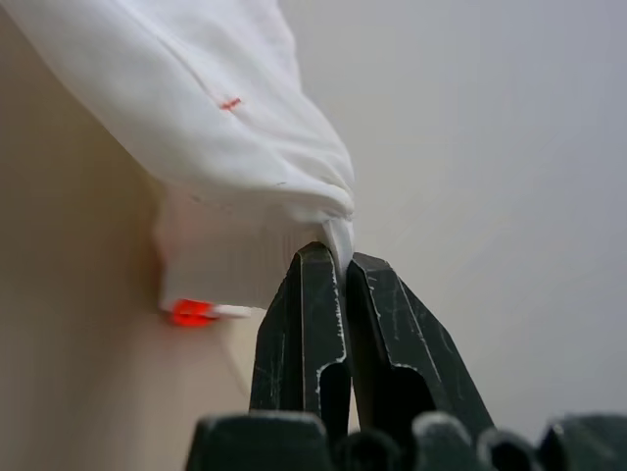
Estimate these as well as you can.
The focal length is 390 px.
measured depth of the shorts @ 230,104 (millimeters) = 89
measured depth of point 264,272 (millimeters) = 112
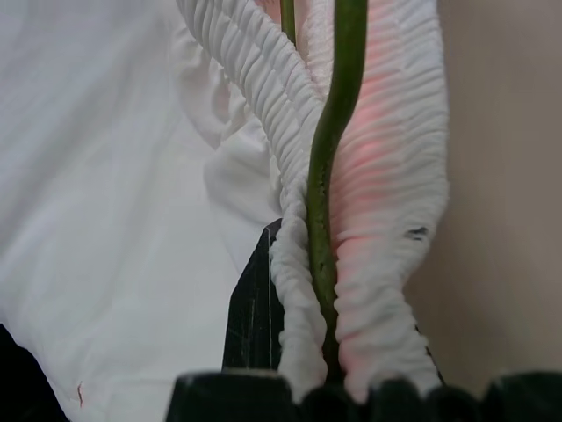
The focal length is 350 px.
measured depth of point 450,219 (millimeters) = 170
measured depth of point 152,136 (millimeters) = 197
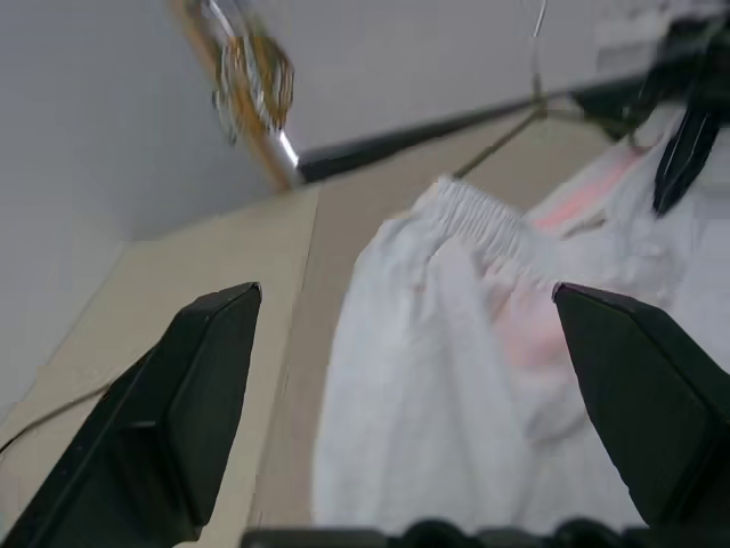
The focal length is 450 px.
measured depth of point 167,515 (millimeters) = 66
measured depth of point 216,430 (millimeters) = 75
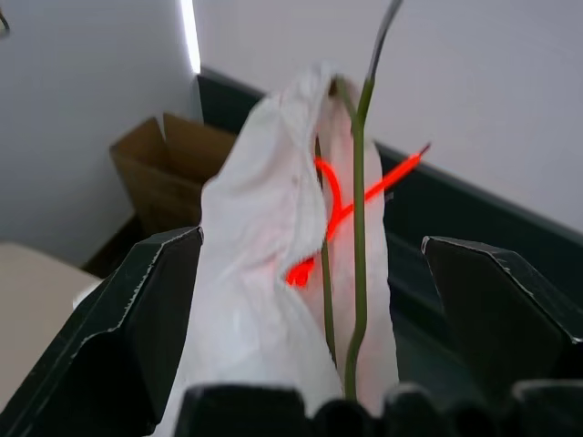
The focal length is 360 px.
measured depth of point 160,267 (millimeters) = 71
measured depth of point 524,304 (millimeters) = 65
